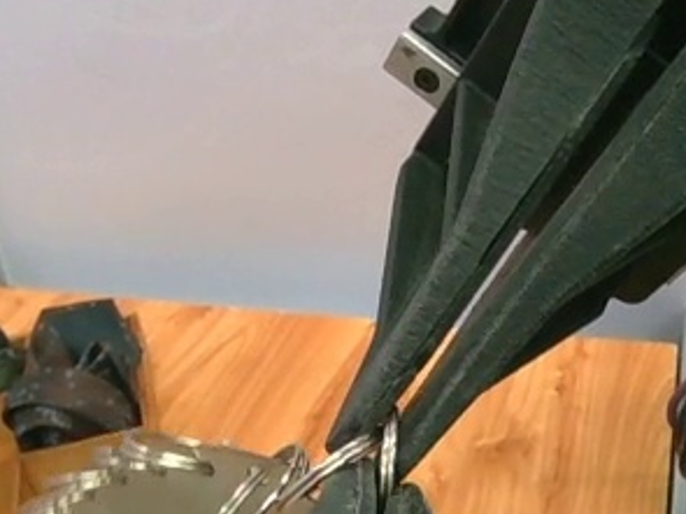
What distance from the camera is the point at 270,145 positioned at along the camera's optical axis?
83.1 centimetres

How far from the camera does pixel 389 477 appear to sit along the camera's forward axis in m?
0.137

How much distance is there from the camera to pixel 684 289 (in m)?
0.766

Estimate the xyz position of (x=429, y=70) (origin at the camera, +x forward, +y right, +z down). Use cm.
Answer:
(20.4, 1.9, -4.0)

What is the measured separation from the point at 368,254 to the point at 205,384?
0.659 ft

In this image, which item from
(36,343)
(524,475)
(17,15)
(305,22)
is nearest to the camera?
(524,475)

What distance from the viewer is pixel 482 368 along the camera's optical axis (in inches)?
5.56

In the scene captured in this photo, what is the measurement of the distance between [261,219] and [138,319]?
0.523 ft

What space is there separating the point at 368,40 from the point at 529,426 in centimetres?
33.5

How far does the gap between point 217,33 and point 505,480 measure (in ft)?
1.473

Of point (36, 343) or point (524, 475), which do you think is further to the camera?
point (36, 343)

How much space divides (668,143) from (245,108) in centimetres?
70.6

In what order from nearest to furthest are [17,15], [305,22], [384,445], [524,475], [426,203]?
[384,445] → [426,203] → [524,475] → [305,22] → [17,15]

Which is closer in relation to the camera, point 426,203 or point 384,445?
point 384,445

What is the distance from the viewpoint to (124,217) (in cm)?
91.8

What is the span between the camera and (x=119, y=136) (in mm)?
879

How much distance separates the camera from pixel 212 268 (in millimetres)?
910

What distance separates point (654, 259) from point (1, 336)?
60.9 centimetres

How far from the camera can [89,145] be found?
89.5cm

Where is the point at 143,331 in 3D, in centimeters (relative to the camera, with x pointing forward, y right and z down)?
(74.9, -16.3, 6.2)

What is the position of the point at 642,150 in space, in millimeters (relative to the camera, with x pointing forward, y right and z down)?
(139, 46, -16)

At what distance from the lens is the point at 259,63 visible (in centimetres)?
80.1

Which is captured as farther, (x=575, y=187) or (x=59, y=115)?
(x=59, y=115)
